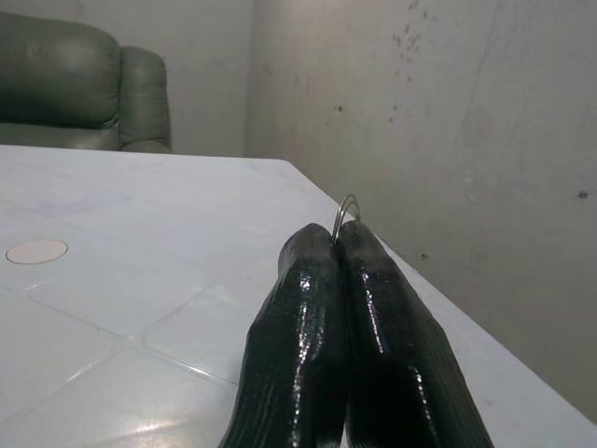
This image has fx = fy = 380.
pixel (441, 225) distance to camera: 61.0 cm
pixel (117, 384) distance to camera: 23.9 cm
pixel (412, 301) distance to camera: 6.8 cm
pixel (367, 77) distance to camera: 81.7 cm
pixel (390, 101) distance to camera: 75.4 cm
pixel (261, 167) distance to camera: 80.9 cm
